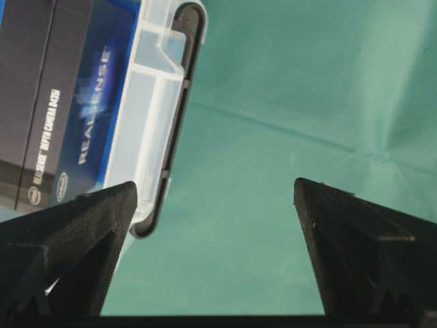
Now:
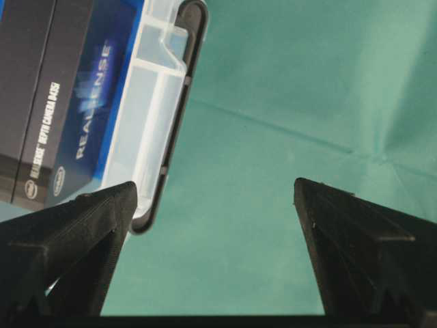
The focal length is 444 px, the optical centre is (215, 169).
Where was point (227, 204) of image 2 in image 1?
[230, 206]
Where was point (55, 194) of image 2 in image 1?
[59, 199]
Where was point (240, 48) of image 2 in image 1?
[240, 50]
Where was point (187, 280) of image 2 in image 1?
[192, 282]
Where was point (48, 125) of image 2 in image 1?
[50, 131]
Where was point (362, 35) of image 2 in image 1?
[362, 34]
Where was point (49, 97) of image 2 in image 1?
[50, 104]
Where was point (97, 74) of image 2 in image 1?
[98, 80]
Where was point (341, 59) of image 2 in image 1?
[341, 58]
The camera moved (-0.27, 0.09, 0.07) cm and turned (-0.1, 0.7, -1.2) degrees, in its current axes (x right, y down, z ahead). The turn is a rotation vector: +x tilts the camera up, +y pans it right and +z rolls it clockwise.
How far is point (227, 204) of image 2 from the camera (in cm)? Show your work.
Match in image 1: (230, 206)
Lens distortion: small
Corrected for the turn = (230, 206) rotated by (0.1, -0.7, 1.2) degrees = (224, 205)
Shift in x = 224 - 227 = -3 px, too small to triangulate
Depth by eye ≈ 40.2 cm
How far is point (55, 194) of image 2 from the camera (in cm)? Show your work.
Match in image 1: (59, 199)
Lens distortion: small
Corrected for the turn = (59, 199) rotated by (0.1, -0.7, 1.2) degrees = (52, 195)
Shift in x = 52 - 55 = -3 px, too small to triangulate
Depth by eye ≈ 29.3 cm
